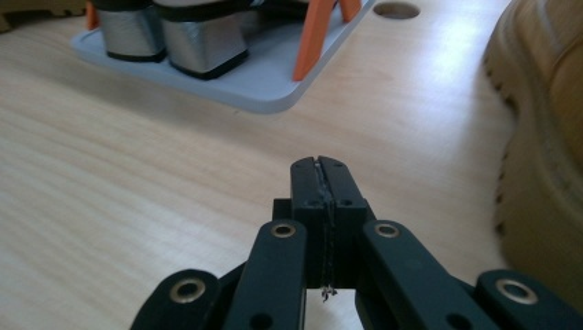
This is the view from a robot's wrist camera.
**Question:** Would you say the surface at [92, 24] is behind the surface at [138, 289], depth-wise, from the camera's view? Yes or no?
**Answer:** Yes

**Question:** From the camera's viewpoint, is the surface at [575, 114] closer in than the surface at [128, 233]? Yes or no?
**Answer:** Yes

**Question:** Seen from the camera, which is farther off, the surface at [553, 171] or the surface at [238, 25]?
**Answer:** surface at [238, 25]

